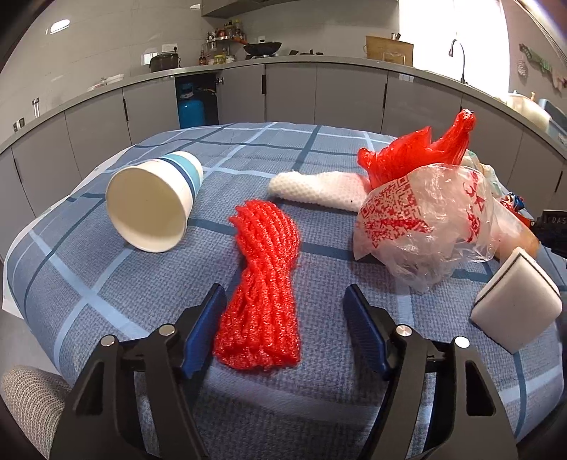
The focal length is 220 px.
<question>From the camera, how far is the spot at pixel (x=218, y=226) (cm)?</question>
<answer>18 centimetres</answer>
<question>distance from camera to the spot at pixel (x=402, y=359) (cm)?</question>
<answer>6 centimetres</answer>
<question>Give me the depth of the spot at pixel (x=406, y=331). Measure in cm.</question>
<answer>7 centimetres</answer>
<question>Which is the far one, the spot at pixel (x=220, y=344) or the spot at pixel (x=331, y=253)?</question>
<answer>The spot at pixel (x=331, y=253)</answer>
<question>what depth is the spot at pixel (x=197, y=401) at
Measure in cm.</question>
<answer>7 centimetres</answer>
